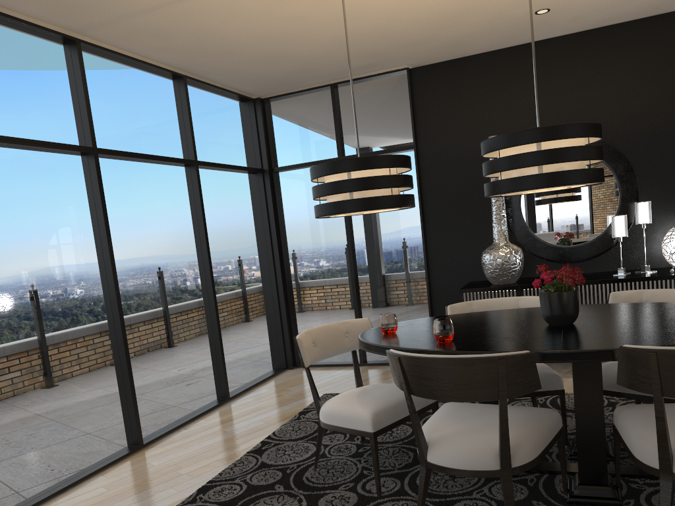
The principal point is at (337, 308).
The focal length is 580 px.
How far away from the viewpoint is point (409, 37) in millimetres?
4416

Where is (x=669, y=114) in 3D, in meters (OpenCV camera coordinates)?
(2.61, -1.53, 4.58)

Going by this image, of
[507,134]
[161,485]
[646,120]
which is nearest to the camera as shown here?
[507,134]

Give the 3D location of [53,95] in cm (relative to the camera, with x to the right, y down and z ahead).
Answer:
(-174, -131, 357)

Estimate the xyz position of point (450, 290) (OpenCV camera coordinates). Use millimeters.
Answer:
(1055, -173, 5431)

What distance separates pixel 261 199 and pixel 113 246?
6.99ft

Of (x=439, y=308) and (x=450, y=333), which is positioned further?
(x=439, y=308)

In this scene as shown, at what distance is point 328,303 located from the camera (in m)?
5.89

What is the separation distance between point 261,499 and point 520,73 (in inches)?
159

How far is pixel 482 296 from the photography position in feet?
15.5

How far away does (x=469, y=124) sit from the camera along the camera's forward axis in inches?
202

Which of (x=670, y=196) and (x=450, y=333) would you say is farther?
(x=670, y=196)

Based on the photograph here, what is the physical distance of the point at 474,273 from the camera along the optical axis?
5325mm

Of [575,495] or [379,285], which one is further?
[379,285]

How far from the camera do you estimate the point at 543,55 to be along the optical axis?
15.9 feet

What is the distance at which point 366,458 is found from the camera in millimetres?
3380

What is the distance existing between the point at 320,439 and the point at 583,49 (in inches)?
151

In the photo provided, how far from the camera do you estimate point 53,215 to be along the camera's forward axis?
3.52m

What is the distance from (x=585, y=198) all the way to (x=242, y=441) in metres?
3.40

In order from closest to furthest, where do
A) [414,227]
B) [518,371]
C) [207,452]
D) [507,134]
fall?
[518,371]
[507,134]
[207,452]
[414,227]

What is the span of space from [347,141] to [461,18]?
5.60ft

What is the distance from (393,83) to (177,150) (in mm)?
2072

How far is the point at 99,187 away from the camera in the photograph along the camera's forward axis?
3.80m
